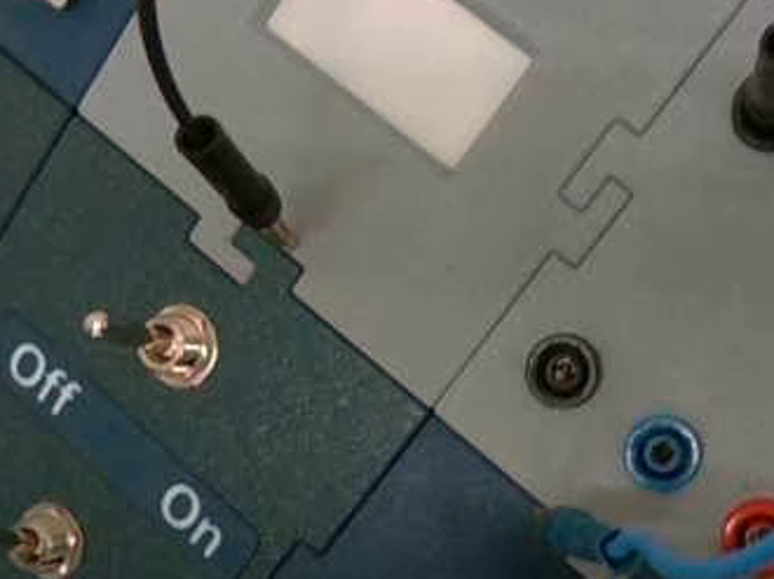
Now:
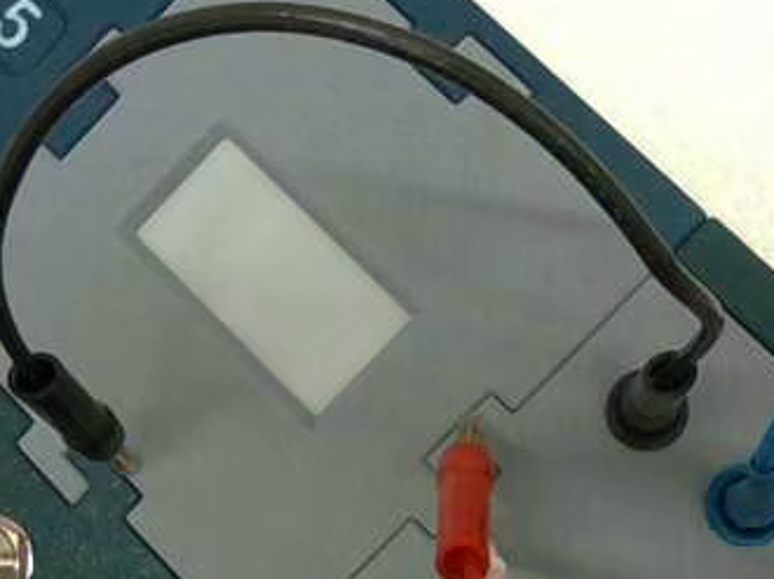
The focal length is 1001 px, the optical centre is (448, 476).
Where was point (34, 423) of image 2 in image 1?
[199, 214]
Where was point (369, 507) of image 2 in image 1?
[511, 247]
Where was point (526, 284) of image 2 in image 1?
[640, 5]
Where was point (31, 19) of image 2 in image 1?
out of view
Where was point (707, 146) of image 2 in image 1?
out of view
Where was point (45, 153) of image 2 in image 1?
out of view
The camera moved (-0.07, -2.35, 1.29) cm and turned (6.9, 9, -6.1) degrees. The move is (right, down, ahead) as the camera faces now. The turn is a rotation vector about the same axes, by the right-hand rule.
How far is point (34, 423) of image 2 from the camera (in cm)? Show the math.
In image 1: (199, 214)
Lens distortion: small
Without the rotation = (199, 214) rotated by (-6.9, -9, 6.1) degrees = (57, 296)
Disparity in y = 296 − 423 = -127 px
Pixels from centre = 296 − 476 = -180 px
Depth = (focal length × move down − pixels from centre × move ahead) ÷ disparity = (1001 × (-2.35) − (-180) × 1.29) ÷ (-127) = (-2352.35 − (-232.2)) ÷ (-127) = -2120.15 ÷ (-127) = 16.7 cm
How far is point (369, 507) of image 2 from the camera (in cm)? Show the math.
In image 1: (511, 247)
Lens distortion: small
Without the rotation = (511, 247) rotated by (-6.9, -9, 6.1) degrees = (371, 370)
Disparity in y = 370 − 507 = -137 px
Pixels from centre = 370 − 476 = -106 px
Depth = (focal length × move down − pixels from centre × move ahead) ÷ disparity = (1001 × (-2.35) − (-106) × 1.29) ÷ (-137) = (-2352.35 − (-136.74)) ÷ (-137) = -2215.61 ÷ (-137) = 16.2 cm
